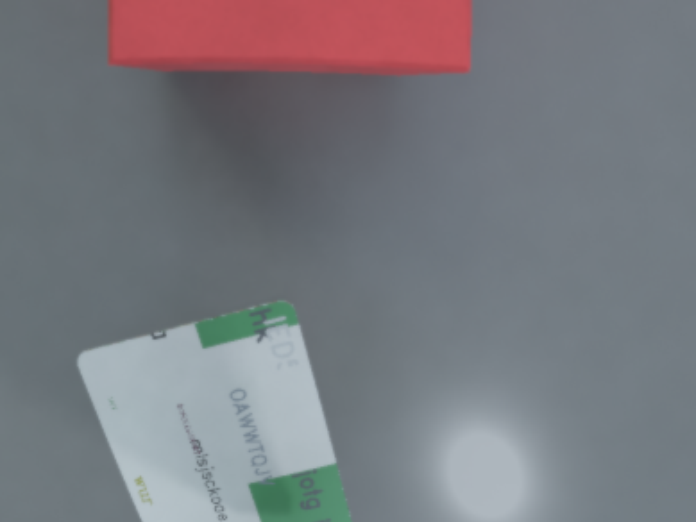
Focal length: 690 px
Euclidean the card at (222,446)–pixel (31,301): 5.9 cm
camera range to the card at (222,446): 16.4 cm
est. distance pixel (614,335) to pixel (492,370): 3.4 cm
distance pixel (471,428) to pixel (212,424): 6.6 cm
depth at pixel (31,301): 15.0 cm
depth at pixel (471,428): 17.2 cm
measured depth of pixel (212,424): 16.3 cm
pixel (156,472) distance from viewpoint: 16.4 cm
